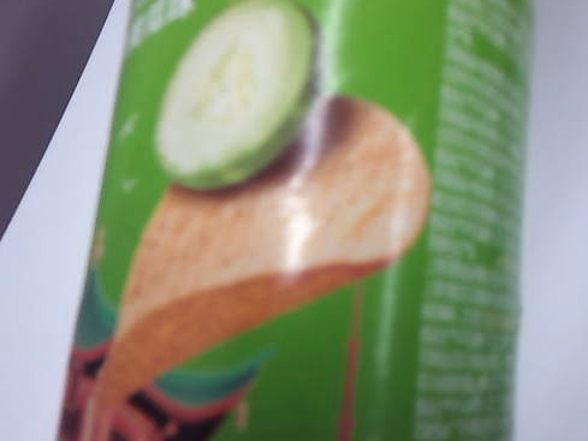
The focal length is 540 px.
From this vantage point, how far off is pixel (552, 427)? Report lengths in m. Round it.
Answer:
about 0.21m
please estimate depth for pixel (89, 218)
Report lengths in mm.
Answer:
about 308mm
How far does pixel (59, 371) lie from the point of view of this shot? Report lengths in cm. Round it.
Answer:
about 28cm
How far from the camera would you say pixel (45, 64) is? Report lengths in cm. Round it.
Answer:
about 74cm
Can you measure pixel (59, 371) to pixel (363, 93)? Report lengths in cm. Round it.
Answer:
about 27cm
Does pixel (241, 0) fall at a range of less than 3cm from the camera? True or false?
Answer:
false
